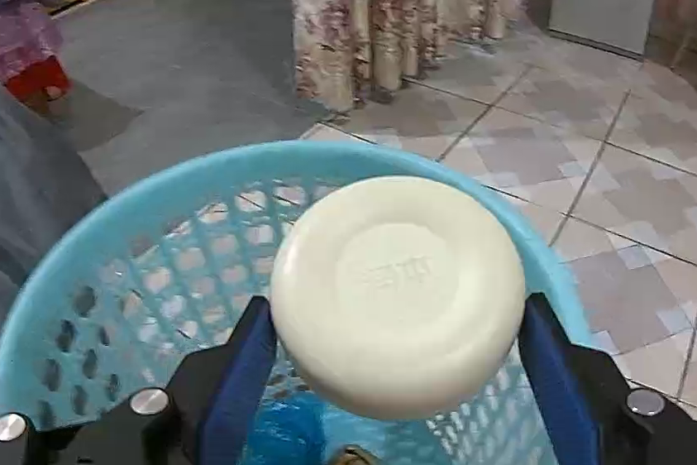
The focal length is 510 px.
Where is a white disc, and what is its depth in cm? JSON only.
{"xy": [397, 292], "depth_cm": 10.7}
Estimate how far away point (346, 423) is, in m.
0.365
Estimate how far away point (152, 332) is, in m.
0.263
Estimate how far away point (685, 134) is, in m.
1.186
